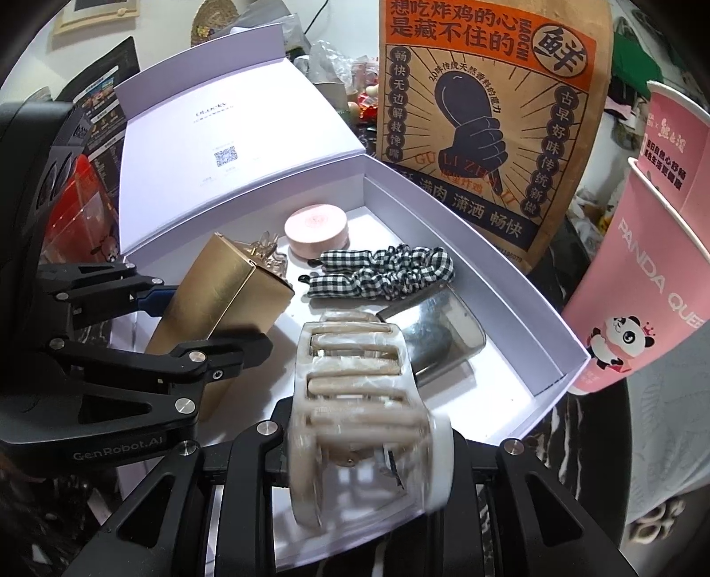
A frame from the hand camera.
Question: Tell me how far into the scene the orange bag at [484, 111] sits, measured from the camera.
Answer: Roughly 128 mm from the viewpoint.

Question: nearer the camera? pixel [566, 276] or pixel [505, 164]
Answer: Pixel [505, 164] is in front.

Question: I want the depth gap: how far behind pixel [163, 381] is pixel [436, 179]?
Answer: by 108 mm

